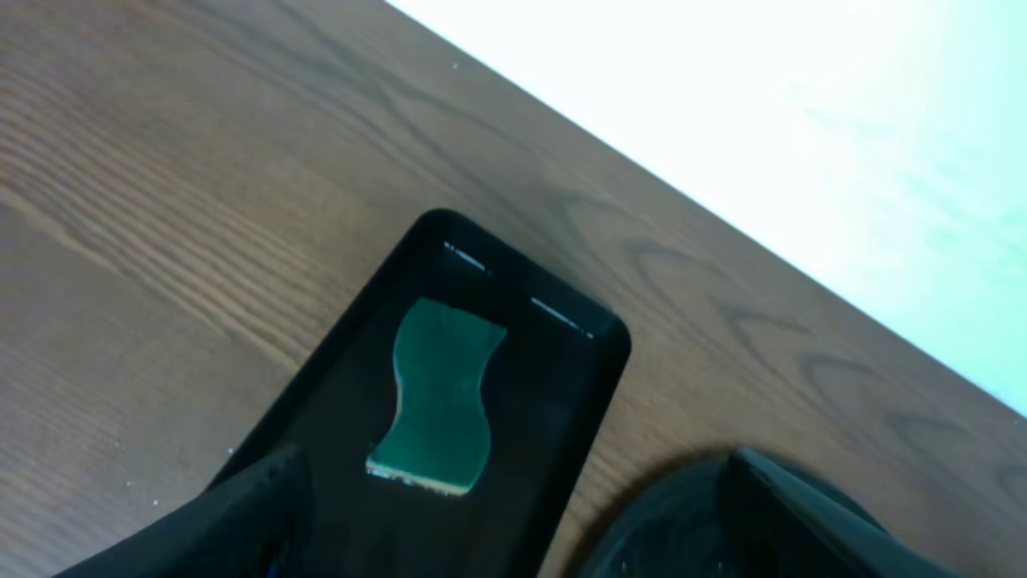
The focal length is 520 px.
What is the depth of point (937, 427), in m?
0.519
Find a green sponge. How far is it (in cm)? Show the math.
Location: (434, 394)
Endpoints: (421, 486), (462, 311)
Apparent size = √((462 − 421)² + (486 − 311)²) = 180 px
Real size ≈ 11.8 cm
Depth = focal length × real size / apparent size = 520 × 11.8 / 180 = 34.1 cm
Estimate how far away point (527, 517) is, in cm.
35.6
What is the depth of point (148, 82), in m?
0.399
